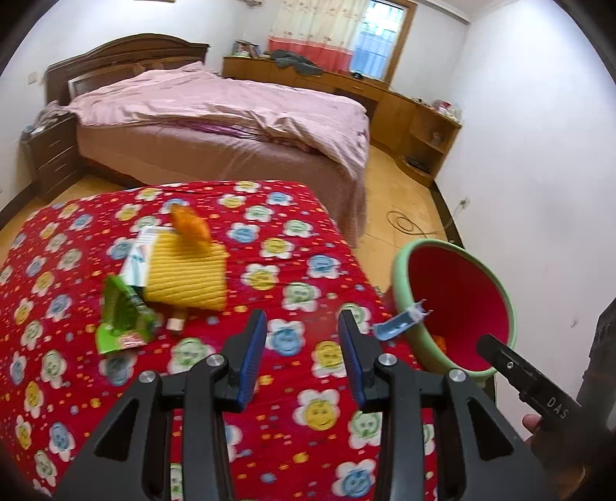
Q1. Compare the spot at (359, 104) with the red blanket at (270, 270): which one is closer to the camera?
1: the spot at (359, 104) 2: the red blanket at (270, 270)
A1. 2

Q2. Compare the spot at (216, 134) with the bin at (400, 281): which one is closer to the camera?
1: the spot at (216, 134) 2: the bin at (400, 281)
A2. 2

Q3. Compare the bed at (231, 127) with the spot at (167, 239): which one is closer to the camera?
1: the bed at (231, 127) 2: the spot at (167, 239)
A3. 2

Q4. Compare the spot at (238, 175) with the spot at (181, 328): which one is closer to the camera?
1: the spot at (238, 175) 2: the spot at (181, 328)
A4. 2

Q5. Compare the spot at (174, 240) with the spot at (119, 152): which one is closer to the camera?
1: the spot at (174, 240) 2: the spot at (119, 152)
A5. 1

Q6. Quick check: how far is the spot at (238, 175) from the spot at (174, 240)?
1: 72.6 cm 2: 151.8 cm
A6. 1

